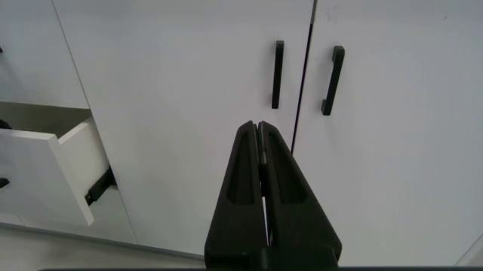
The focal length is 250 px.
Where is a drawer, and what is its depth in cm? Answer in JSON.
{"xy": [54, 162], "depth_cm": 44.1}
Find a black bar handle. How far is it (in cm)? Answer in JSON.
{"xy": [339, 52], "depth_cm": 36.3}
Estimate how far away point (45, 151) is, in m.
0.430
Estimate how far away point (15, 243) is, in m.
0.815
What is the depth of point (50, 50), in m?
0.431
